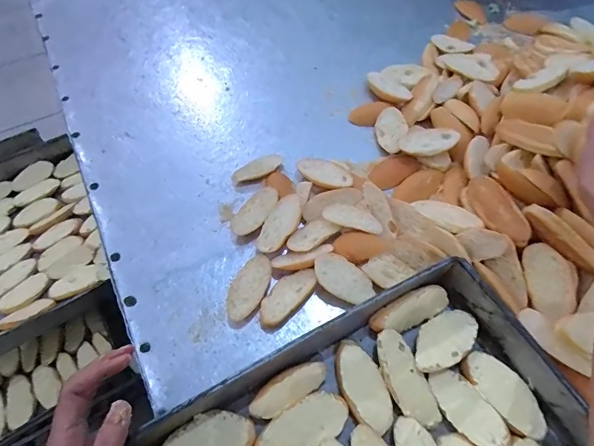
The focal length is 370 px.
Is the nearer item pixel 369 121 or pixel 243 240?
pixel 243 240

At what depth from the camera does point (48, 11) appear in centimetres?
70.2

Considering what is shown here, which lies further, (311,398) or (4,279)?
(4,279)

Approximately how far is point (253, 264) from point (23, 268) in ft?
1.582

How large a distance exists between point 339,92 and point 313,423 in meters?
0.472

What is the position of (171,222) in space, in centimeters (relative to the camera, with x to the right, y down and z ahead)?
(-16.6, -0.1, 48.5)

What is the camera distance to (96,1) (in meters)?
0.720

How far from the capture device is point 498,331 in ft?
1.232

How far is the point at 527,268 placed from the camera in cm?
40.4

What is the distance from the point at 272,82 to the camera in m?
0.613

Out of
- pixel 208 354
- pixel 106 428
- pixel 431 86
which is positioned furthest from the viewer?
pixel 431 86

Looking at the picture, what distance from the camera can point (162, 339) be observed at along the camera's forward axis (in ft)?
1.352

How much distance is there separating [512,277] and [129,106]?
592mm

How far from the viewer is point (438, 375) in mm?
375

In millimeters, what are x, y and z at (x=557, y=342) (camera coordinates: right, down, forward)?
(251, 115, 357)

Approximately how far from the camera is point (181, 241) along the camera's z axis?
472 millimetres

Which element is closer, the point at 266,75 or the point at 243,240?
the point at 243,240

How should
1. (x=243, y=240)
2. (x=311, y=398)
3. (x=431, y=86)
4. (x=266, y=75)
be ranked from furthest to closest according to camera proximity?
(x=266, y=75)
(x=431, y=86)
(x=243, y=240)
(x=311, y=398)

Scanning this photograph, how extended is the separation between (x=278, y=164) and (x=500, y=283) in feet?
1.018

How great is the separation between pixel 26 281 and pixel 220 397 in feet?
1.625

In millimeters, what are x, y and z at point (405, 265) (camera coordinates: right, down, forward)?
(128, 50, 437)

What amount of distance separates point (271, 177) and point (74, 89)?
1.254 ft

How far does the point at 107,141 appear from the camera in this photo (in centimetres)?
55.5
